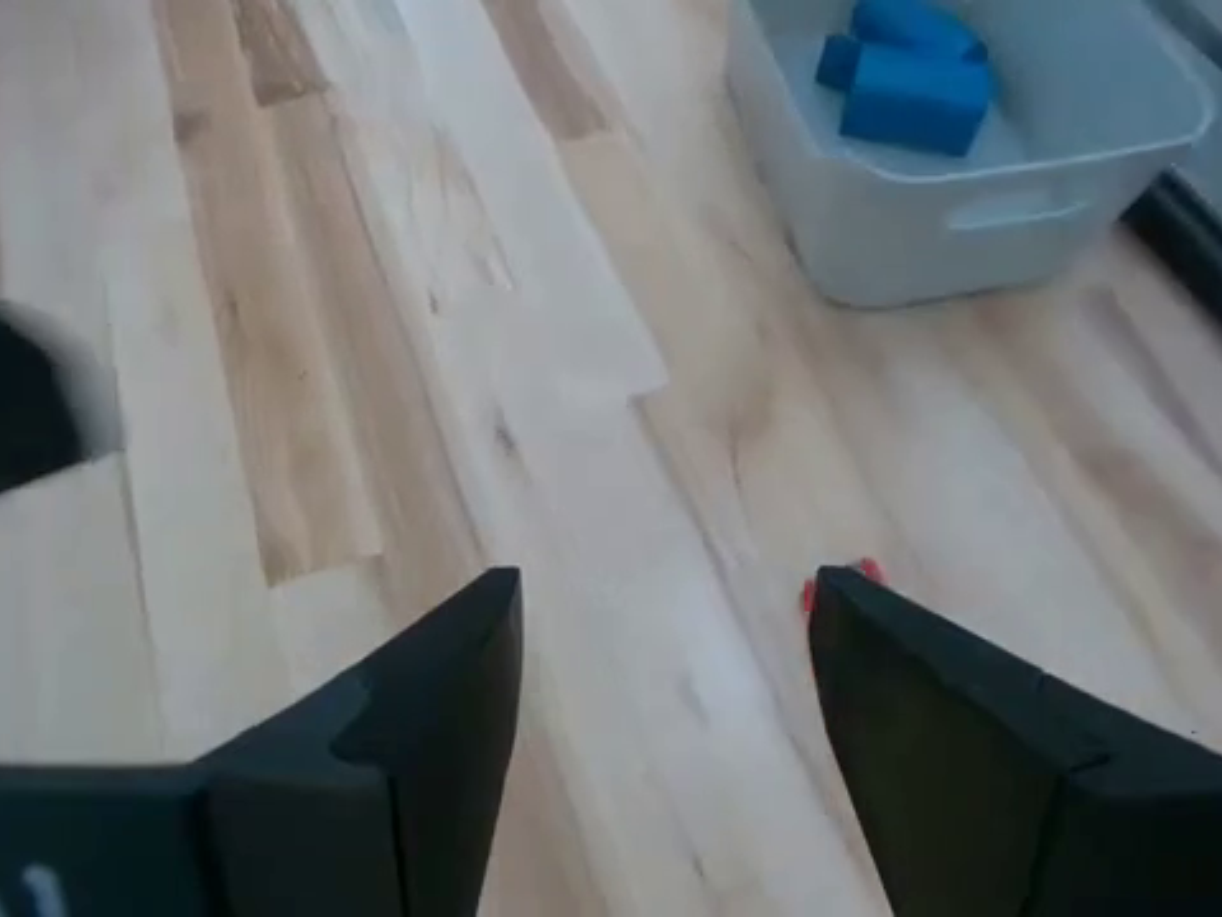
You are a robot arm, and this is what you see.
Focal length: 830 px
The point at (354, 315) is 0 mm above the tabletop.
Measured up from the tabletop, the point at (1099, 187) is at 63 mm.
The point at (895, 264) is 34 mm above the tabletop.
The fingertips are 183 mm off the tabletop.
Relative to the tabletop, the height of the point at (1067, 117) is 32 mm.
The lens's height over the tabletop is 289 mm.
